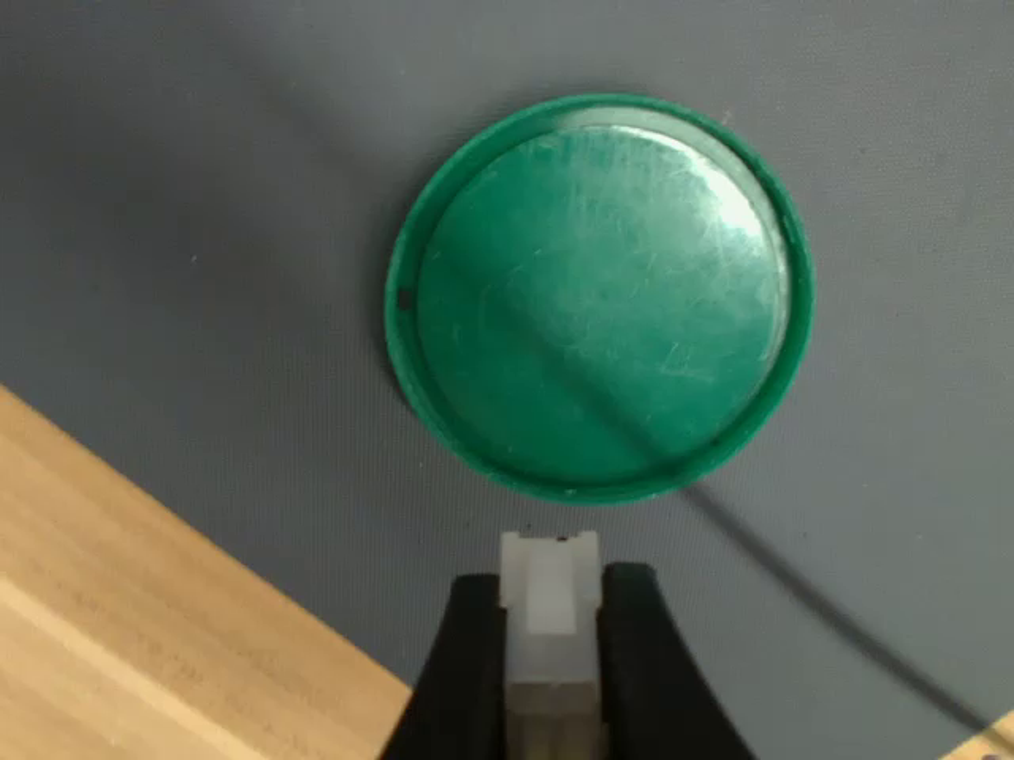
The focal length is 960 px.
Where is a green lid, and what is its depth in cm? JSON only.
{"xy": [601, 295], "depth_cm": 19.5}
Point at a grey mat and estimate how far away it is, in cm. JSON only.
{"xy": [208, 238], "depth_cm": 19.4}
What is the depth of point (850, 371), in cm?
20.8
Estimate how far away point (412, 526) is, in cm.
22.1
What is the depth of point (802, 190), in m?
0.193
